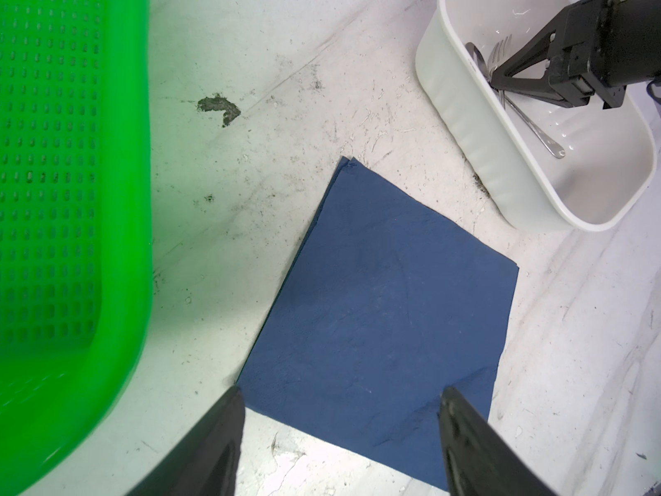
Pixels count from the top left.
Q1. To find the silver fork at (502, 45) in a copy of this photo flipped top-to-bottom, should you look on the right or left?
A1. Right

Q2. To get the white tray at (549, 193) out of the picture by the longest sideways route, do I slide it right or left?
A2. Left

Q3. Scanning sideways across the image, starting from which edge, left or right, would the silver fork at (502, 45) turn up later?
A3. Left

